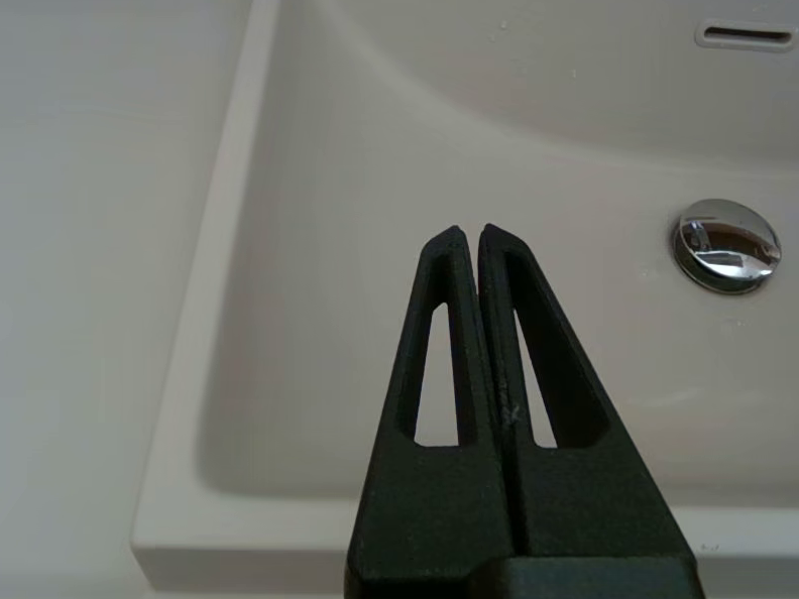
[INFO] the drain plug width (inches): 2.7
